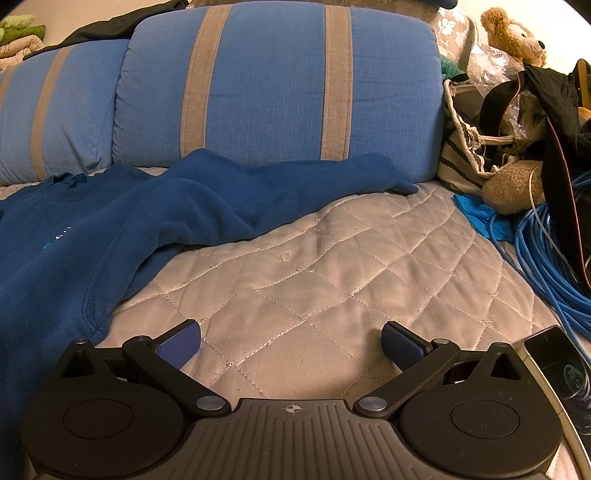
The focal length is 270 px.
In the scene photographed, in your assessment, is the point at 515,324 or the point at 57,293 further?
the point at 515,324

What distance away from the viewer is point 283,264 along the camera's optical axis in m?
0.21

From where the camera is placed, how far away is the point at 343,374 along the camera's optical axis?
12.8 cm

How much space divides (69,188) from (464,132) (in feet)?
2.03

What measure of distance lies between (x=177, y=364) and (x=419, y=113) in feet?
1.56

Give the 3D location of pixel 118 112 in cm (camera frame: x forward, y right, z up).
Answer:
(38.2, -32.5, 27.0)

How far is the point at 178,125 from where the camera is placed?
0.39 m

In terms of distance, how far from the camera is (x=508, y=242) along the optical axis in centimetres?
28.4

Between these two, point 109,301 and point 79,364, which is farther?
point 109,301

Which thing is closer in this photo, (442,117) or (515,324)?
(515,324)

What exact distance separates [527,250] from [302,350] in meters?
0.27

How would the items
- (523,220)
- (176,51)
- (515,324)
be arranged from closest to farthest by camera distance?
(515,324), (523,220), (176,51)

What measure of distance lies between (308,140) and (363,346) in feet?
1.14

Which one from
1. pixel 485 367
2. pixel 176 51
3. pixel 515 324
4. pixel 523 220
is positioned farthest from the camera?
pixel 176 51

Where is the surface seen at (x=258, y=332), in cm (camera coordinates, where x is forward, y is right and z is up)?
(14.8, -1.9, -4.0)

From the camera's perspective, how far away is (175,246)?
21.3 cm

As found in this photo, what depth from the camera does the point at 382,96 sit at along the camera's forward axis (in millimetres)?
374

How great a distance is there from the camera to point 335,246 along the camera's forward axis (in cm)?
23.5

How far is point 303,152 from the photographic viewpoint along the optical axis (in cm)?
40.9

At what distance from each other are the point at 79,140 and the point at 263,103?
365 mm

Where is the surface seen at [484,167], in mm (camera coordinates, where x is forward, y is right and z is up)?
(351, 307, 148)

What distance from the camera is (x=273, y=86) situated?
371 mm

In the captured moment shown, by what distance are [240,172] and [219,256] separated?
13.7cm
